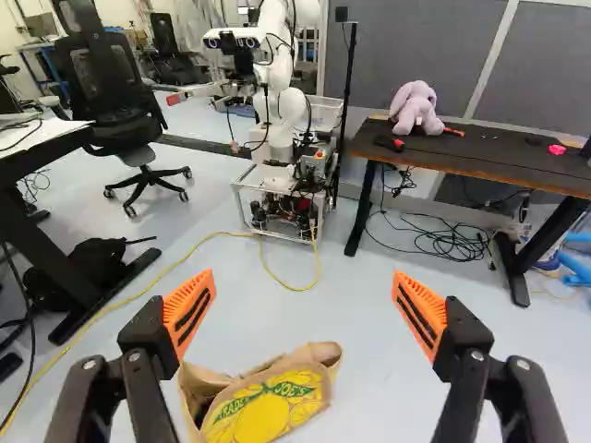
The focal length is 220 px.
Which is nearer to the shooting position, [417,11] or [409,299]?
[409,299]

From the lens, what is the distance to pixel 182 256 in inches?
52.27

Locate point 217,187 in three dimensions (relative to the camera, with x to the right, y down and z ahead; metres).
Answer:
(-0.764, -0.382, 1.932)

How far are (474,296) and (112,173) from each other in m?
3.100

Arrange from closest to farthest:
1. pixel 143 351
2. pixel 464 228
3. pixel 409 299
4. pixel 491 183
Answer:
pixel 143 351
pixel 409 299
pixel 491 183
pixel 464 228

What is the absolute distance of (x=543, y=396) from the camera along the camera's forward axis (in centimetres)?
8.6

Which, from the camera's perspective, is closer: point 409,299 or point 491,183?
point 409,299

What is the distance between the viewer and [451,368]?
0.111 meters

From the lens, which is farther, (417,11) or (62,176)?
(62,176)

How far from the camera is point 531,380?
92mm

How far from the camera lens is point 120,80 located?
1.175 metres

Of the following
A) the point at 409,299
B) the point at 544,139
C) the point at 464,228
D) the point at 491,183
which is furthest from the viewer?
the point at 464,228

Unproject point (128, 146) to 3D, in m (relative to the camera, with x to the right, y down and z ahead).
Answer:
(-1.162, -0.563, 1.437)

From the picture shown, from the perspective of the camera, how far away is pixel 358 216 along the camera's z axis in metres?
1.356

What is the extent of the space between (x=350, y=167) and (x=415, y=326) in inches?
65.23

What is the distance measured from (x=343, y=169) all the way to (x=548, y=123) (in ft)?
3.725

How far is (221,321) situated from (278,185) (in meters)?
0.713

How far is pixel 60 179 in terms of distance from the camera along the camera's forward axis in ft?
6.752

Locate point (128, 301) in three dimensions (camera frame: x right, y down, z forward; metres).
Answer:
(-0.885, 0.352, 1.098)

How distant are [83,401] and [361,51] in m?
1.662

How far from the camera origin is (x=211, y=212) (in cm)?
165.3

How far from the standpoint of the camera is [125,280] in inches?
45.75

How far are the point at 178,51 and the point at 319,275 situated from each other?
8.231m
